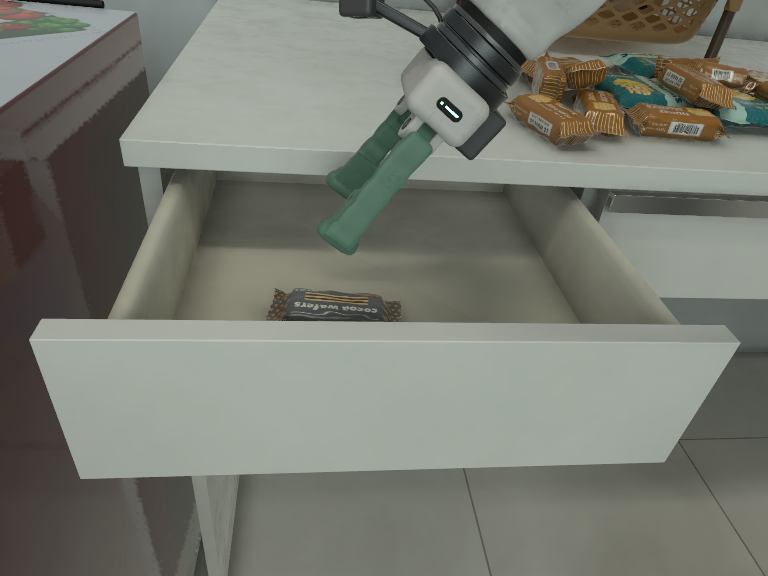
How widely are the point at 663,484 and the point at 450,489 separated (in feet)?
1.72

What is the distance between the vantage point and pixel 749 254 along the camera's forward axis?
0.62 meters

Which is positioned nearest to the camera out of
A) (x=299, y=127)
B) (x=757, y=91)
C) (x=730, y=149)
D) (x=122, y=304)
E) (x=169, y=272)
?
(x=122, y=304)

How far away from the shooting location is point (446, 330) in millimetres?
356

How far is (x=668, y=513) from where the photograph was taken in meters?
1.27

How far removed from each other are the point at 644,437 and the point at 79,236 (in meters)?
0.50

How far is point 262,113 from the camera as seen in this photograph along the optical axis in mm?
550

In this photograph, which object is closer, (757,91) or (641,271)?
(641,271)

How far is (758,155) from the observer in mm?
596

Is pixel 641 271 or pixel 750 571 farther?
pixel 750 571

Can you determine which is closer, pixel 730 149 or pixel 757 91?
pixel 730 149

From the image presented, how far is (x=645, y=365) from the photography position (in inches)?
14.95

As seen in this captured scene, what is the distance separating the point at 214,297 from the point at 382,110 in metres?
0.26

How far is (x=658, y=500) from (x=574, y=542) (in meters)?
0.26

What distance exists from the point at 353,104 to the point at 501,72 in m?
0.28

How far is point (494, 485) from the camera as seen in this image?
1287mm

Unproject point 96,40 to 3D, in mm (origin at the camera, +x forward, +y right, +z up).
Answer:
(514, -265, 228)

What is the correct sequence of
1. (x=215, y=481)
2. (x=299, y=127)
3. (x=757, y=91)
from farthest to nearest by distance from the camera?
(x=215, y=481) → (x=757, y=91) → (x=299, y=127)

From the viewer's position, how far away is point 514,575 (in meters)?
1.12

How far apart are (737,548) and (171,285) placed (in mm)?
1339

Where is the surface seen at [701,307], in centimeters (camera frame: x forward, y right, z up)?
(163.9, 93.2, -5.7)

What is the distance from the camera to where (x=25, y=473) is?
414 millimetres

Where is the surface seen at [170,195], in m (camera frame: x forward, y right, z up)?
(0.484, -0.185, 0.080)
